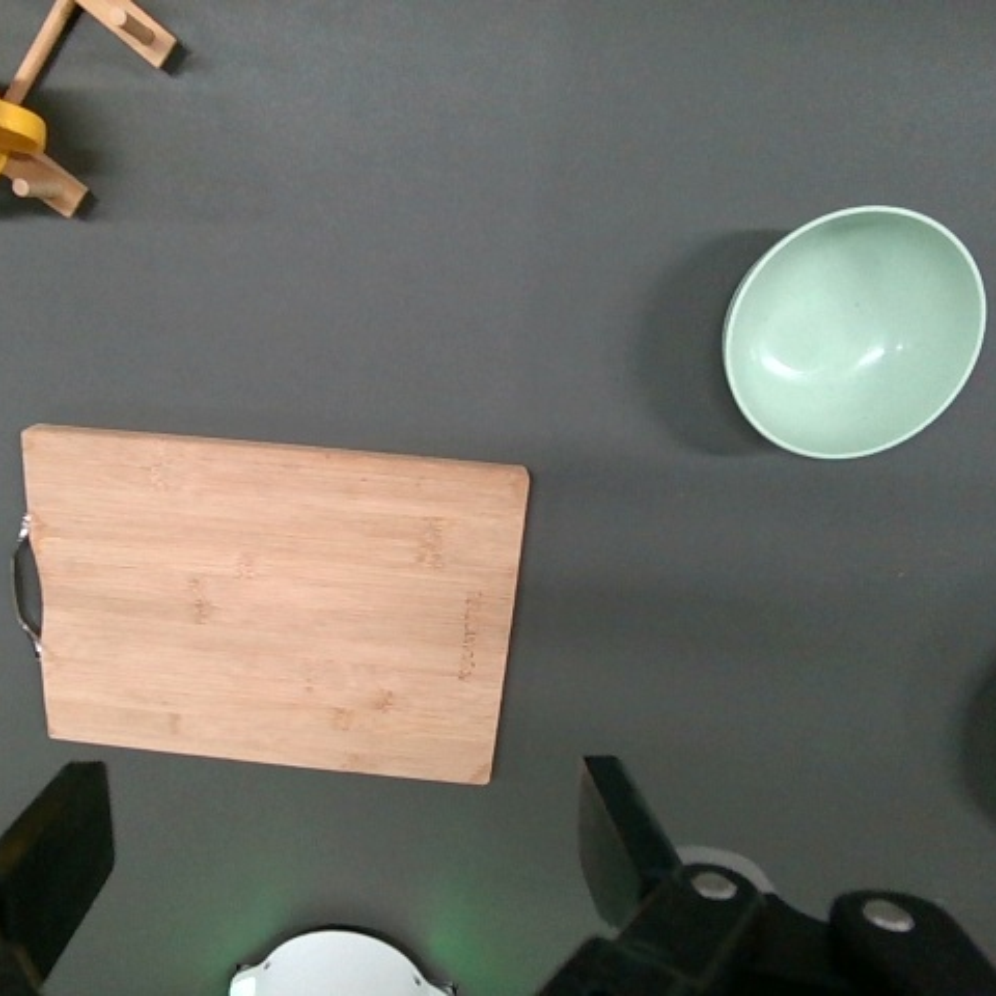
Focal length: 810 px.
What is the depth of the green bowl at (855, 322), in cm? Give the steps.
Real span ≈ 13.1 cm
Edges: (771, 249), (937, 414)
Span in pixels = √((937 - 771)² + (414 - 249)²) = 234 px
Distance from the camera = focal length × real span / span in pixels = 810 × 13.1 / 234 = 45.3 cm
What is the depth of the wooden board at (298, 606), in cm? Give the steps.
Real span ≈ 32.4 cm
Edges: (41, 582), (509, 626)
Span in pixels = √((509 - 41)² + (626 - 582)²) = 470 px
Distance from the camera = focal length × real span / span in pixels = 810 × 32.4 / 470 = 55.8 cm
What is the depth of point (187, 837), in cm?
63.0
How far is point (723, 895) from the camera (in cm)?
10.2
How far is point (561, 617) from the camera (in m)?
0.549
